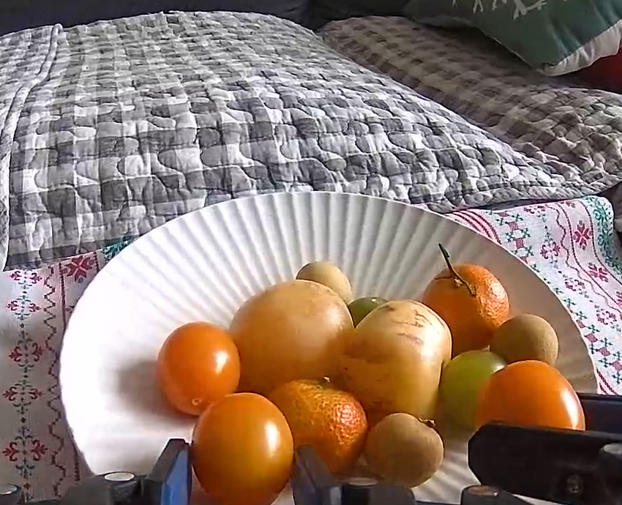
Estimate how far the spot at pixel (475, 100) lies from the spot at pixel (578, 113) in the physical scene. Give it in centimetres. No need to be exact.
approx. 11 centimetres
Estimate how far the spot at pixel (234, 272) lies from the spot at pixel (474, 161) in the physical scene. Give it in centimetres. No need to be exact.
approx. 19 centimetres
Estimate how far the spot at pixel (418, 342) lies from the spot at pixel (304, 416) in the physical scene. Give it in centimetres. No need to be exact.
approx. 5 centimetres
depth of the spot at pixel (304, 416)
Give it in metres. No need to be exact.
approx. 0.18 metres
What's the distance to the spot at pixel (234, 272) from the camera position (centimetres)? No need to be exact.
approx. 26 centimetres
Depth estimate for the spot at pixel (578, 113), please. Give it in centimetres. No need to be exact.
approx. 42 centimetres
